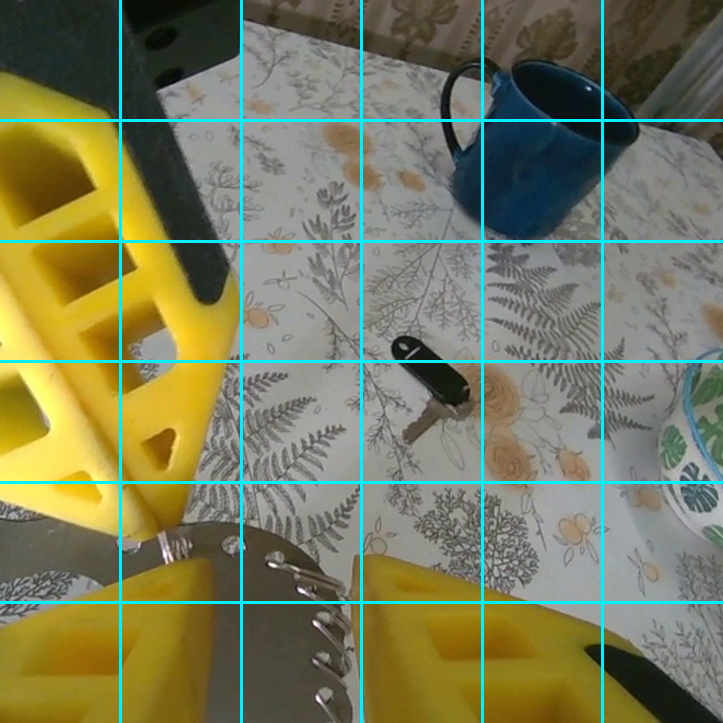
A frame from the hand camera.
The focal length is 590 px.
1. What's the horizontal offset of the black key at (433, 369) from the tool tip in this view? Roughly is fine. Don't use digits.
right: eight centimetres
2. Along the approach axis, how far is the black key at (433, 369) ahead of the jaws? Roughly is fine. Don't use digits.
twenty-one centimetres
